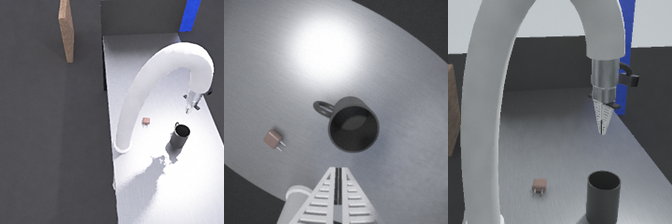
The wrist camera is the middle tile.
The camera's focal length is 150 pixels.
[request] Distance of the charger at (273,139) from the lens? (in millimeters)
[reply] About 323 mm.
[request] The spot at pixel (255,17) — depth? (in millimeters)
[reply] About 285 mm.
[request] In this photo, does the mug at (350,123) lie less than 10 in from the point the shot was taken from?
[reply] No.
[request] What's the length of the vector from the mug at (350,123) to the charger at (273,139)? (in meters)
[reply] About 0.180 m.
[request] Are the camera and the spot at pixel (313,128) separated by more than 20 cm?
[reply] Yes.
